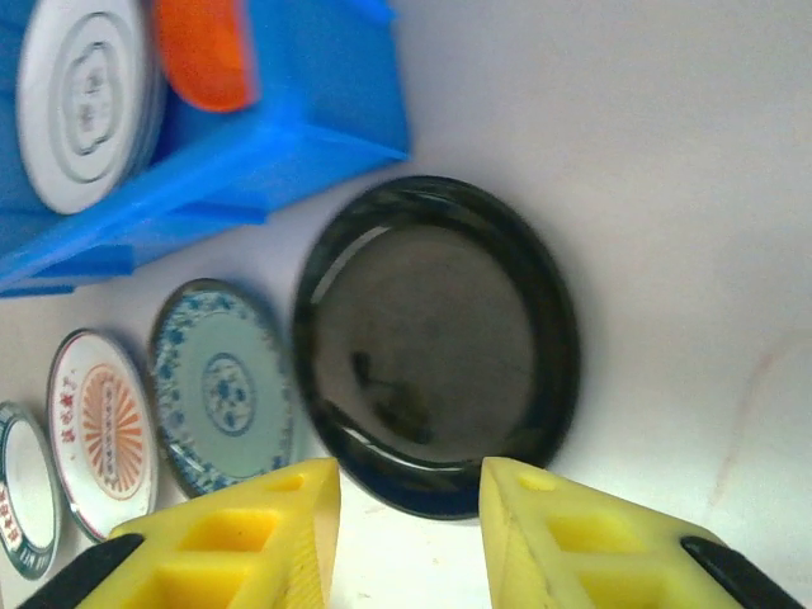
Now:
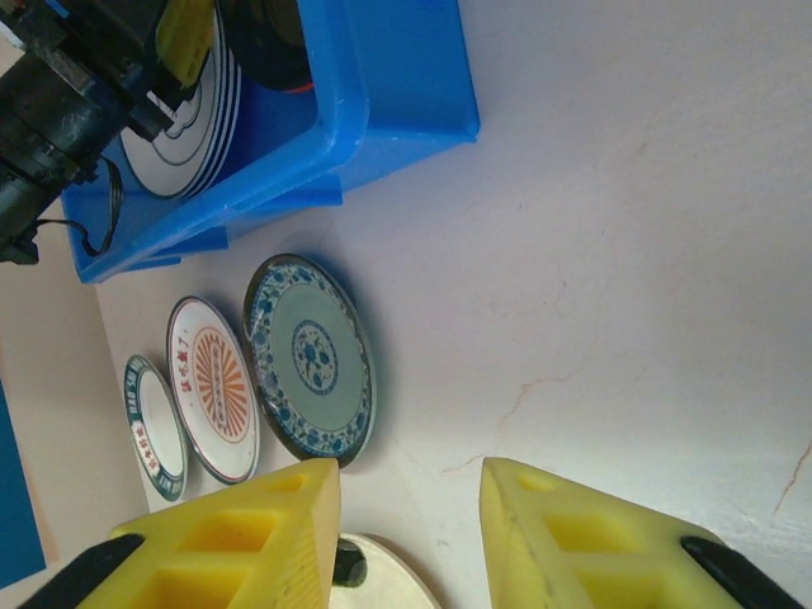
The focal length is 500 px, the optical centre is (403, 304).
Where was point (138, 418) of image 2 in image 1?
[1, 478]
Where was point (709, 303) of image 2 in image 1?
[636, 317]
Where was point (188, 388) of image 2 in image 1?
[70, 438]
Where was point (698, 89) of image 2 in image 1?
[619, 117]
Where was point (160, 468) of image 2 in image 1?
[23, 540]
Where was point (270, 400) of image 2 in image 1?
[172, 443]
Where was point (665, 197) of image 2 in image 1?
[592, 215]
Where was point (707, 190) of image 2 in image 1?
[630, 209]
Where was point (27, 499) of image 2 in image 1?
out of view
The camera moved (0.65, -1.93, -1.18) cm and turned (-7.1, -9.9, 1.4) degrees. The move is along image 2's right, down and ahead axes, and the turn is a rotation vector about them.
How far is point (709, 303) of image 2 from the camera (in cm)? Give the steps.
In image 1: (636, 317)
Lens distortion: small
With the camera's turn undone = (636, 317) rotated by (7.1, 9.9, -1.4) degrees = (753, 245)
Disparity in y = 245 - 303 = -58 px
Pixels from centre = 245 - 304 = -59 px
Depth = (focal length × move down - pixels from centre × move ahead) / disparity = (500 × (-1.93) - (-59) × (-1.18)) / (-58) = (-965 - 69.62) / (-58) = -1034.62 / (-58) = 17.8 cm
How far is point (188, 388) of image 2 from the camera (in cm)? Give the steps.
In image 1: (70, 438)
Lens distortion: small
With the camera's turn undone = (70, 438) rotated by (7.1, 9.9, -1.4) degrees = (191, 371)
Disparity in y = 371 - 388 = -17 px
Pixels from centre = 371 - 304 = 67 px
Depth = (focal length × move down - pixels from centre × move ahead) / disparity = (500 × (-1.93) - 67 × (-1.18)) / (-17) = (-965 - (-79.06)) / (-17) = -885.94 / (-17) = 52.1 cm
